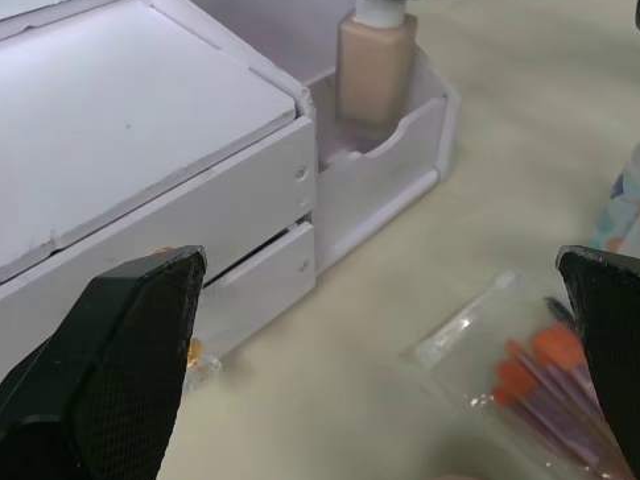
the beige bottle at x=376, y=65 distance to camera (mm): 269
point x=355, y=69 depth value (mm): 273
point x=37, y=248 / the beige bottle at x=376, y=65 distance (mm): 185
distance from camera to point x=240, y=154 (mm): 194
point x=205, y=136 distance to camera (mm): 190
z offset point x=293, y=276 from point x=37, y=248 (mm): 105
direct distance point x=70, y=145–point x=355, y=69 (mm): 149
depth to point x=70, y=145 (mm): 188
